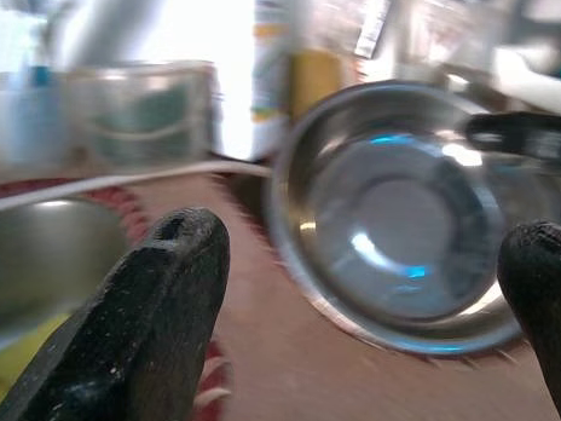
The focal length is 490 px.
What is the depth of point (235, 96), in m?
0.46
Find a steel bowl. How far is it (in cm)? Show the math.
Position in the image: (391, 215)
Opposite edges: (363, 339), (455, 94)
Apparent size = sqrt((455 - 363)^2 + (339 - 94)^2) = 262 px
Physical size ≈ 15.7 cm
Depth = focal length * physical size / apparent size = 490 * 15.7 / 262 = 29.4 cm
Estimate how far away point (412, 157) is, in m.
0.31
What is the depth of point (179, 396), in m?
0.07
